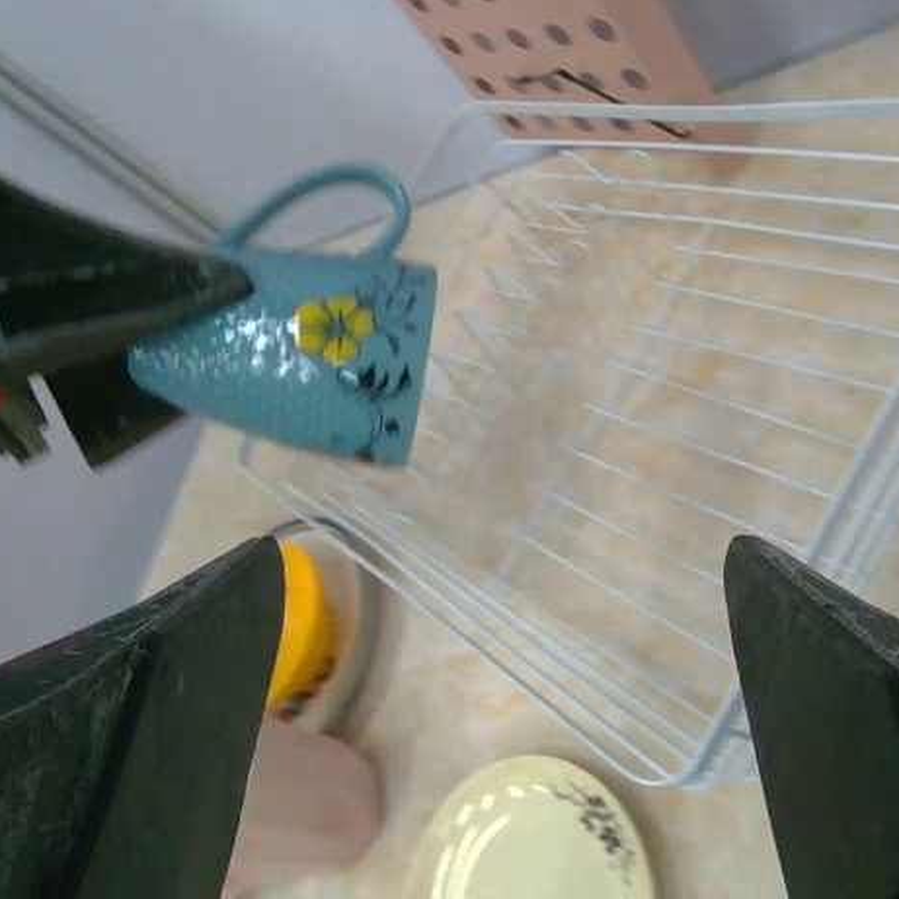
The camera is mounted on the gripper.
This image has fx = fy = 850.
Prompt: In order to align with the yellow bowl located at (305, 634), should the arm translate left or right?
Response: Left

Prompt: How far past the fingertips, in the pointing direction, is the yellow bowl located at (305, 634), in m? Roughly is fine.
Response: 0.17 m

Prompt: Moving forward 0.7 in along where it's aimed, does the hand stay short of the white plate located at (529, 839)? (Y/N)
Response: Y

